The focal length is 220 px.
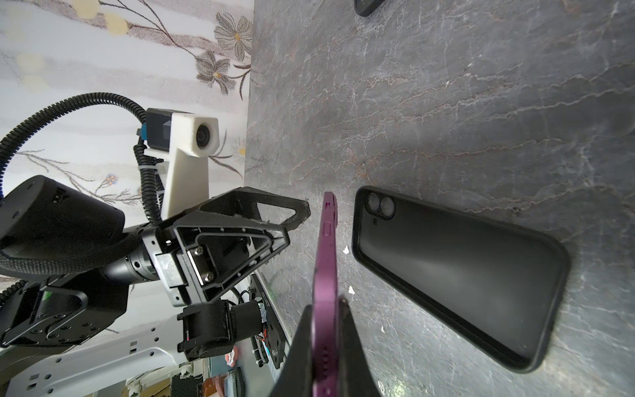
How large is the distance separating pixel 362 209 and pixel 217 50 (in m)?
0.60

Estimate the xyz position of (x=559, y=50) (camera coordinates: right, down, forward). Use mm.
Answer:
(118, -66, 113)

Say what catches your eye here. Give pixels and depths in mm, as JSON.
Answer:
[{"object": "dark phone case", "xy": [446, 268], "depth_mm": 161}]

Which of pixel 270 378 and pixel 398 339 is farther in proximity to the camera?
pixel 270 378

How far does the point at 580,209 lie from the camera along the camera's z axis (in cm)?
10.7

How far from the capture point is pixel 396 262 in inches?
7.78

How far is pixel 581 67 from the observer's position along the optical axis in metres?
0.11

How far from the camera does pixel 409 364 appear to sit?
0.19 metres

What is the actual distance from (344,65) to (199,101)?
0.50 m

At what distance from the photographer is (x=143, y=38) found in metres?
0.51

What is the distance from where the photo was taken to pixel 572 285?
110 millimetres

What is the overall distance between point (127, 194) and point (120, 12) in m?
0.38

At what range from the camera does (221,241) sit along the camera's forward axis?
0.603 feet

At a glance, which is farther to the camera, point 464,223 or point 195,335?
point 195,335

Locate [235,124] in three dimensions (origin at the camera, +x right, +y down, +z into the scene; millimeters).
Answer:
(-263, -182, 654)

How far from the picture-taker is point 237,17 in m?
0.59

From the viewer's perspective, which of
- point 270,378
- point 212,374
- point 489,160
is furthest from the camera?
point 212,374

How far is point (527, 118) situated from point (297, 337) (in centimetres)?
15.4
